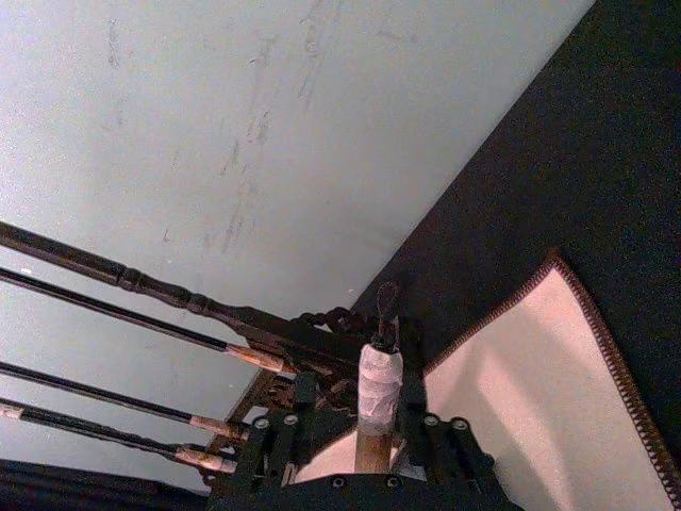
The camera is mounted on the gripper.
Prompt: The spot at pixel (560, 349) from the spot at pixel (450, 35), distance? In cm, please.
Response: Approximately 22.2 centimeters.

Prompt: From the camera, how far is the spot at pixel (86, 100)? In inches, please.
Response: About 13.2 inches from the camera.

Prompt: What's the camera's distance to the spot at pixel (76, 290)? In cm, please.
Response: It's roughly 50.4 centimeters from the lens.

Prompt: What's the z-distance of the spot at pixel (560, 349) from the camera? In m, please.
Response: 0.196 meters, roughly.

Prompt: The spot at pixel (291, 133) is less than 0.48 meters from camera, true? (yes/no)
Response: Yes.

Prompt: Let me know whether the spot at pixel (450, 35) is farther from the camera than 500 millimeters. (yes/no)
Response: No.

